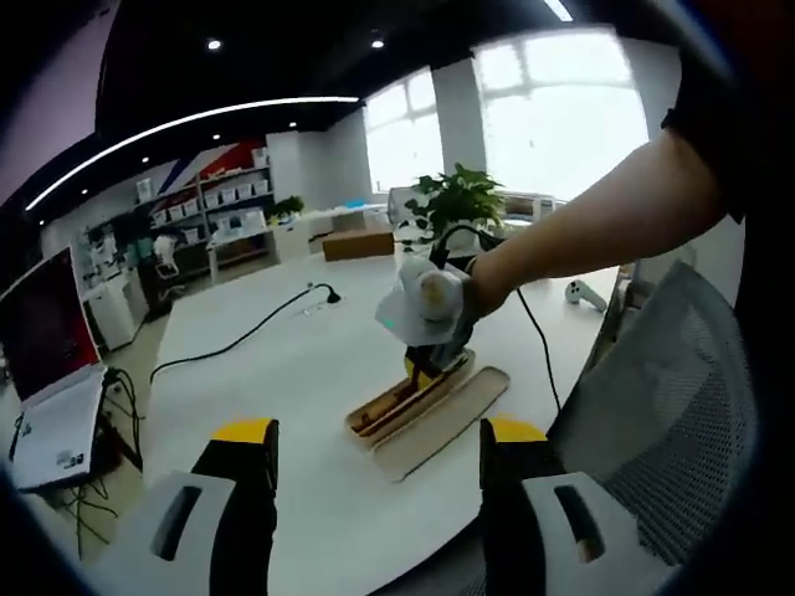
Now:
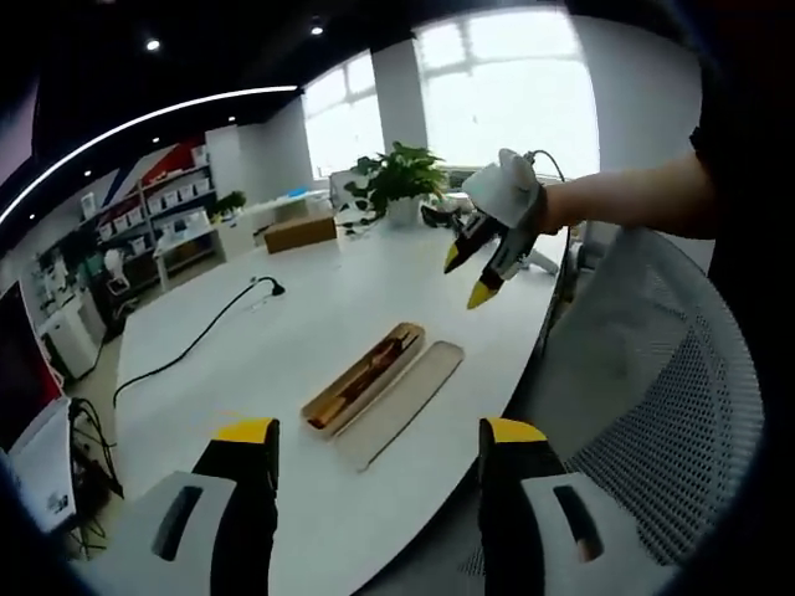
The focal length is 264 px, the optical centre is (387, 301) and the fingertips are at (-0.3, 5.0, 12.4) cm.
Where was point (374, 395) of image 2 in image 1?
[419, 412]
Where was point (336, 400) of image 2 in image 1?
[381, 412]
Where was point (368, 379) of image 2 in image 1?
[415, 395]
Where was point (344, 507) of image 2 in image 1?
[374, 515]
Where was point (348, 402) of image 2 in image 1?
[392, 416]
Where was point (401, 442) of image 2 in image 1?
[440, 459]
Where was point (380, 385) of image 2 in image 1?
[426, 403]
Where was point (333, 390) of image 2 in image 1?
[379, 402]
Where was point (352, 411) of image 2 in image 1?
[395, 425]
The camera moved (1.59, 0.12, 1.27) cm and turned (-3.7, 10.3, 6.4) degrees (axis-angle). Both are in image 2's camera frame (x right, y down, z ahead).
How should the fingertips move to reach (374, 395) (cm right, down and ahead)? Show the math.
Same point in image 1: (419, 412)
Lens distortion: small
With the camera's turn undone = (419, 412) rotated by (3.7, -10.3, -6.4) degrees = (382, 390)
Shift in x = 382 - 374 = 8 px, too small to triangulate
Depth ≈ 34.9 cm
Right of the camera ≈ -1.8 cm
Down from the camera ≈ 13.0 cm
From the fingertips = (right, down, depth) - fingertips = (-1.8, 13.0, 34.9) - (-0.3, 5.0, 12.4) = (-1.5, 8.0, 22.5) cm
Is that point where the fingertips would close? no
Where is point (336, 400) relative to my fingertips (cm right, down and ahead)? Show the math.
Same point in image 1: (381, 412)
Lens distortion: small
With the camera's turn undone = (381, 412) rotated by (3.7, -10.3, -6.4) degrees = (345, 397)
Shift in x = 345 - 336 = 9 px, too small to triangulate
Depth ≈ 33.7 cm
Right of the camera ≈ -7.0 cm
Down from the camera ≈ 13.5 cm
From the fingertips = (right, down, depth) - fingertips = (-7.0, 13.5, 33.7) - (-0.3, 5.0, 12.4) = (-6.7, 8.5, 21.3) cm
Is that point where the fingertips would close? no
